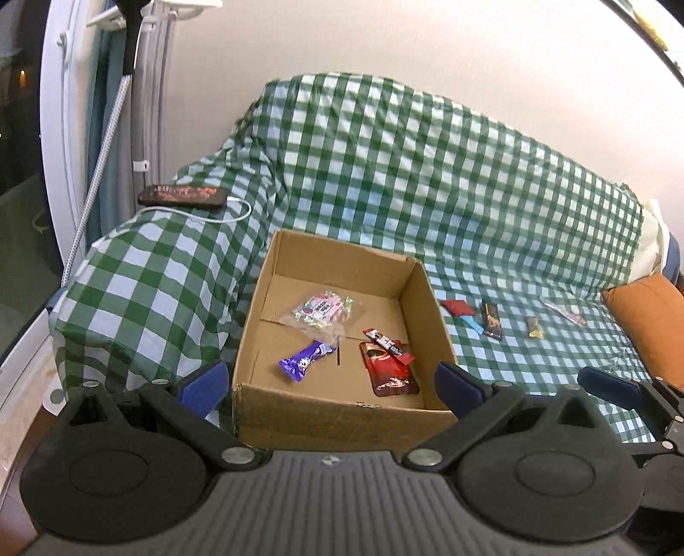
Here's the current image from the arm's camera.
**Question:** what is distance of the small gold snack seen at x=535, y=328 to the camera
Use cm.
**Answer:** The distance between the lens and the small gold snack seen at x=535, y=328 is 69.0 centimetres.

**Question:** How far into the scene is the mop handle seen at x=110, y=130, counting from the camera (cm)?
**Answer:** In camera coordinates, the mop handle seen at x=110, y=130 has a depth of 55.8 centimetres.

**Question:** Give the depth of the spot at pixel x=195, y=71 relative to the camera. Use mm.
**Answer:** Relative to the camera, the spot at pixel x=195, y=71 sits at a depth of 794 millimetres.

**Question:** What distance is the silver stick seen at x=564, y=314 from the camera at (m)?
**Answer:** The silver stick seen at x=564, y=314 has a depth from the camera of 0.787 metres.

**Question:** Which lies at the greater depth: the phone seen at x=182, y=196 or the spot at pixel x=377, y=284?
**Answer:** Of the phone seen at x=182, y=196 and the spot at pixel x=377, y=284, the one farther from the camera is the spot at pixel x=377, y=284.

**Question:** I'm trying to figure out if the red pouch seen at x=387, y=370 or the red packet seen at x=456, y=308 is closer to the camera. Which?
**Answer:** Weighing the red pouch seen at x=387, y=370 against the red packet seen at x=456, y=308 for camera distance, the nearer is the red pouch.

